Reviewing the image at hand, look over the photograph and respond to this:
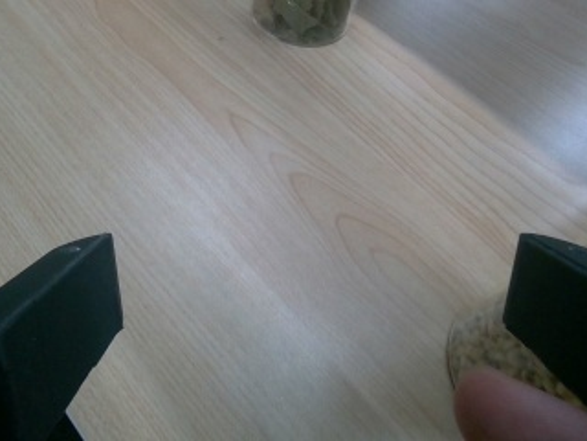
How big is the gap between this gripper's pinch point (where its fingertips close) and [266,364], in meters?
0.068

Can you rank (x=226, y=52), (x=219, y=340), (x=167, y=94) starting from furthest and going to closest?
(x=226, y=52) > (x=167, y=94) > (x=219, y=340)

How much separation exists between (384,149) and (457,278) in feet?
0.249

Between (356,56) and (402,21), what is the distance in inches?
2.15

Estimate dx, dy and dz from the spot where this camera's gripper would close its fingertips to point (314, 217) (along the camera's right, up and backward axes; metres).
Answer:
(0.006, 0.010, -0.081)

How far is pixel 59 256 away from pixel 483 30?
1.014ft

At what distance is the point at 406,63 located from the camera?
254 mm

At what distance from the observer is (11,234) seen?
162mm

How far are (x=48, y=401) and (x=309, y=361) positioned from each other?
112 mm

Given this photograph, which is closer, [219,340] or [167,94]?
[219,340]

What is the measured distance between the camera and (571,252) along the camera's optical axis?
8.3 cm

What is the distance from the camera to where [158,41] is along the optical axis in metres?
0.229

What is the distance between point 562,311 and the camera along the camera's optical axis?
8.1cm

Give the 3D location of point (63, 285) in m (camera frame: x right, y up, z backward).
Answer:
(-0.040, -0.011, -0.068)

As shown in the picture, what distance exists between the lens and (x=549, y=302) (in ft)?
0.275

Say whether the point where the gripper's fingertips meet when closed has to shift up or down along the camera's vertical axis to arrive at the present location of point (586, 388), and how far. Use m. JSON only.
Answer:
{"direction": "down", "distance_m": 0.023}

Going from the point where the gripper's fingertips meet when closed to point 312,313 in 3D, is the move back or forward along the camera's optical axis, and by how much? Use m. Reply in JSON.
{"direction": "forward", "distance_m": 0.059}

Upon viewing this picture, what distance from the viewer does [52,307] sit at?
0.212ft

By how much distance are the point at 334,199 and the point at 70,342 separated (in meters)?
0.147

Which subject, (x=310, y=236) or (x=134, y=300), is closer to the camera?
(x=134, y=300)

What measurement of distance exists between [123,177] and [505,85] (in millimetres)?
237

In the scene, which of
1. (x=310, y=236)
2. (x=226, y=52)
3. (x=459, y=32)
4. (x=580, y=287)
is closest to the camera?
(x=580, y=287)

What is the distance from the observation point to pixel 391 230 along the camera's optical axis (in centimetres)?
19.5

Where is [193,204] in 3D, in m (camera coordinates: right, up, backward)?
(-0.047, 0.007, -0.187)

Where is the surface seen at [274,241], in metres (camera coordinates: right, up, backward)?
(-0.009, -0.010, -0.185)

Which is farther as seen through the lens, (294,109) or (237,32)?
(237,32)

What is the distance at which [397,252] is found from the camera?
0.190 metres
